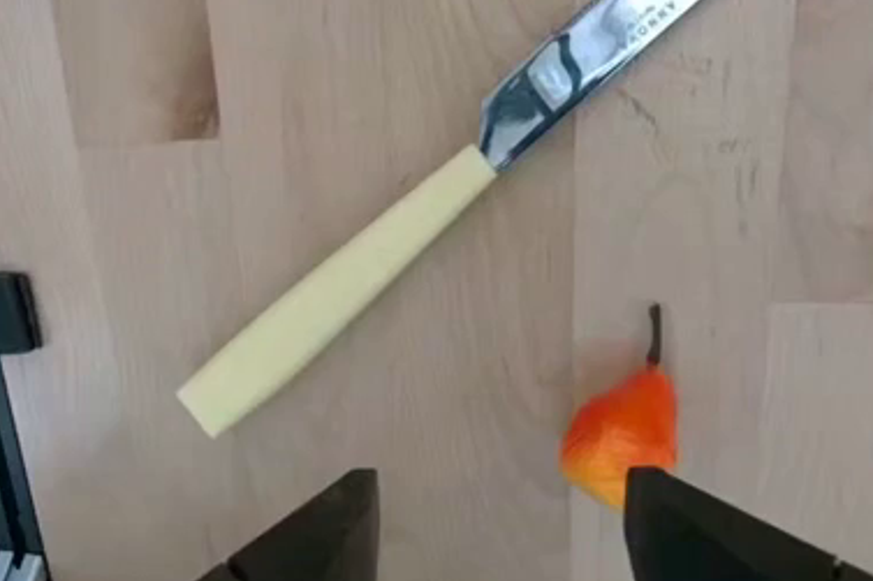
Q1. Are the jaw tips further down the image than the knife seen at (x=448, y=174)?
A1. Yes.

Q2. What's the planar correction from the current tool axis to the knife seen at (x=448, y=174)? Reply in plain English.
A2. To center the knife seen at (x=448, y=174) on the tool axis, the gripper moves 0.5 cm to the left and 3.6 cm up.

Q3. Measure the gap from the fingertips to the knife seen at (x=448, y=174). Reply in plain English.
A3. Straight-line range from the fingertips to the knife seen at (x=448, y=174): 9.9 cm.

